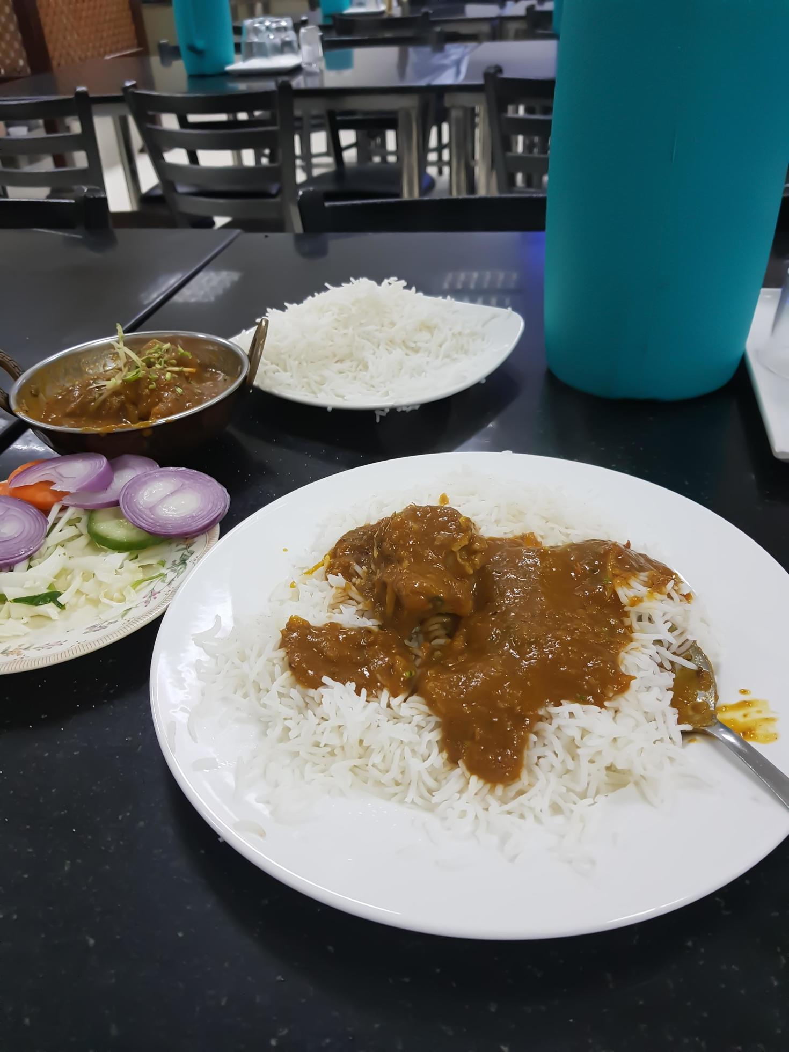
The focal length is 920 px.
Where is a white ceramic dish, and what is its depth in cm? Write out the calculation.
Position in the image: (487, 363)
Endpoints: (268, 393), (517, 342)
Span in pixels = √((517 - 268)² + (393 - 342)²) = 254 px
Physical span ≈ 16.6 cm
Depth = focal length · physical span / span in pixels = 920 · 16.6 / 254 = 60.1 cm
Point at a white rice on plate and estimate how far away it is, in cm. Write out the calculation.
Position in the image: (408, 727)
Endpoints: (194, 710), (669, 698)
Span in pixels = √((669 - 194)² + (710 - 698)²) = 475 px
Physical span ≈ 19.1 cm
Depth = focal length · physical span / span in pixels = 920 · 19.1 / 475 = 37.0 cm
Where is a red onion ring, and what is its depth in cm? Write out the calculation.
Position in the image: (174, 502)
Endpoints: (120, 499), (229, 503)
Span in pixels = √((229 - 120)² + (503 - 499)²) = 109 px
Physical span ≈ 5.6 cm
Depth = focal length · physical span / span in pixels = 920 · 5.6 / 109 = 47.3 cm
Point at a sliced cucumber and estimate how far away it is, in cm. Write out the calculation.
Position in the image: (118, 531)
Endpoints: (87, 520), (159, 543)
Span in pixels = √((159 - 87)² + (543 - 520)²) = 76 px
Physical span ≈ 3.8 cm
Depth = focal length · physical span / span in pixels = 920 · 3.8 / 76 = 46.0 cm
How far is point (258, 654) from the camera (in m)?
0.397
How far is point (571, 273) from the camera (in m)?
0.565
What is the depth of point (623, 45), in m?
0.470
